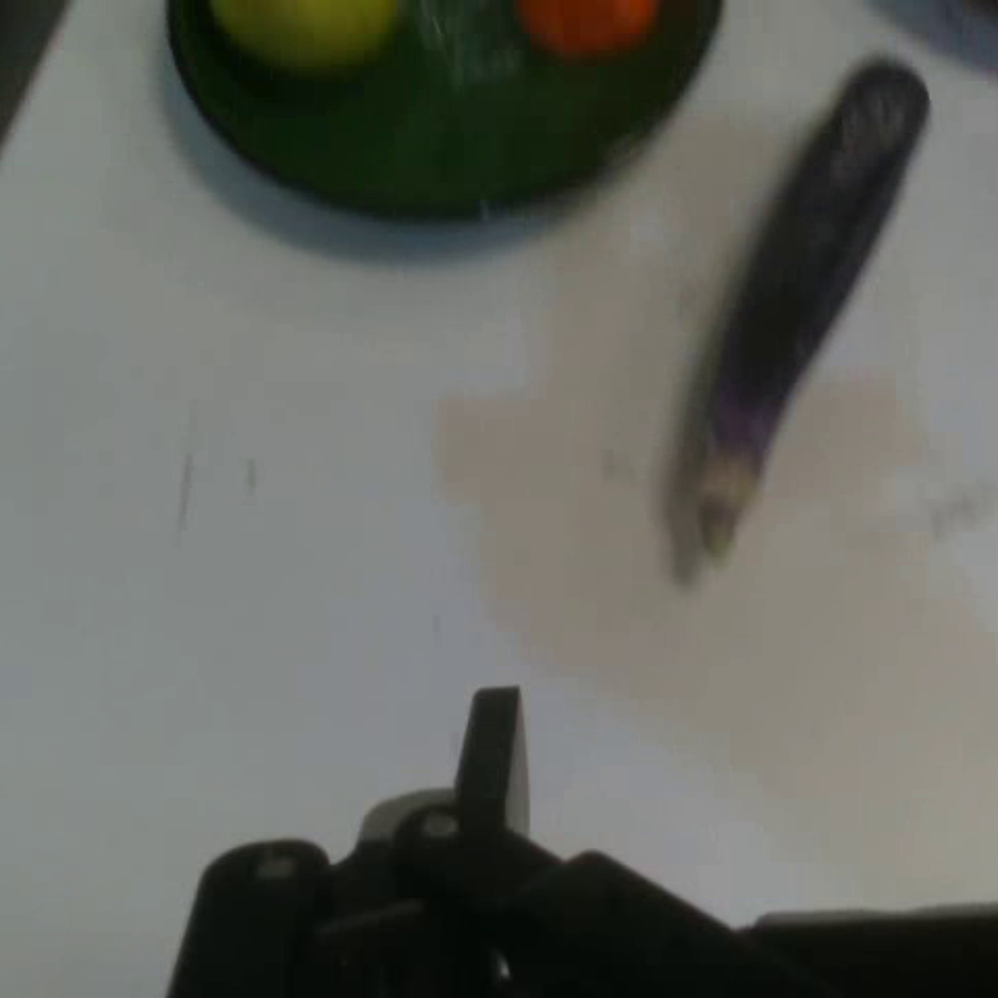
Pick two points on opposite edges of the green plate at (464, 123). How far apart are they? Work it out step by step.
Real size: about 17.9 cm
Opposite edges: (200, 109), (670, 109)
Apparent size = 670 - 200 = 470 px
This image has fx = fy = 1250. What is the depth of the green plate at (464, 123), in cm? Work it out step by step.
Distance = focal length * real size / apparent size = 1250 * 17.9 / 470 = 47.6 cm
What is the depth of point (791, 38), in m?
0.515
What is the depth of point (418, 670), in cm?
43.2
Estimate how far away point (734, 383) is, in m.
0.425
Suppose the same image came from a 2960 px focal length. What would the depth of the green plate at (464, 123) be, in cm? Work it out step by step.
Distance = focal length * real size / apparent size = 2960 * 17.9 / 470 = 112.7 cm
